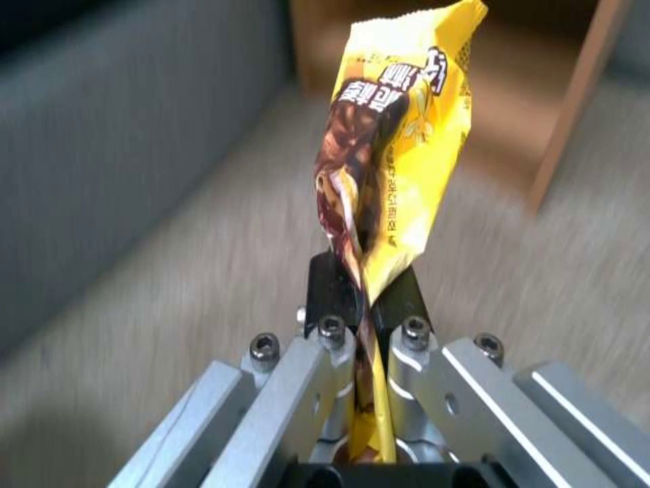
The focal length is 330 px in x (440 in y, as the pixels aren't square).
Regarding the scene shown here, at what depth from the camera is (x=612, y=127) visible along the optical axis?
17.66 inches

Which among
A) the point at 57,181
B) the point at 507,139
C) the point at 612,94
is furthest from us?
the point at 612,94

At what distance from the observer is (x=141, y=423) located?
30.7 cm

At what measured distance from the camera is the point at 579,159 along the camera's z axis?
42.3 centimetres

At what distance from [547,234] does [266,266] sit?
0.32 meters

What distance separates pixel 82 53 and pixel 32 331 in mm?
226

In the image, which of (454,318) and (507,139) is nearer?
(454,318)

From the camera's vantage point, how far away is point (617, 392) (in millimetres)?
277

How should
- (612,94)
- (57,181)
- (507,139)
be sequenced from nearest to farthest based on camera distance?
1. (57,181)
2. (507,139)
3. (612,94)

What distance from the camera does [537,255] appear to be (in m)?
0.36

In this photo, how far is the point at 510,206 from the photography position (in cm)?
39.5

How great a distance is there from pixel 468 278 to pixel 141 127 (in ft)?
1.27

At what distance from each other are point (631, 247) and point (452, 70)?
0.38 meters

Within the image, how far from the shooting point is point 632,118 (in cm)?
45.2

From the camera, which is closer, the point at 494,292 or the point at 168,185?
the point at 494,292

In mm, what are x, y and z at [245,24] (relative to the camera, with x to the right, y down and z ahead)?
(-107, -226, 445)

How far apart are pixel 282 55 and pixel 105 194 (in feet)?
0.97

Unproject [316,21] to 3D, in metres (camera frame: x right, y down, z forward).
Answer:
(-0.012, -0.261, 0.510)

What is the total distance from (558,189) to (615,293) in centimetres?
11.8

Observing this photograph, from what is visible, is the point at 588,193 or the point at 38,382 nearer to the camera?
the point at 38,382

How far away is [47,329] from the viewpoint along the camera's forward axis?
13.91 inches

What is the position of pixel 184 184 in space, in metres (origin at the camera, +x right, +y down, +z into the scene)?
(-0.187, -0.061, 0.440)

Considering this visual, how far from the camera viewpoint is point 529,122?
1.204 ft
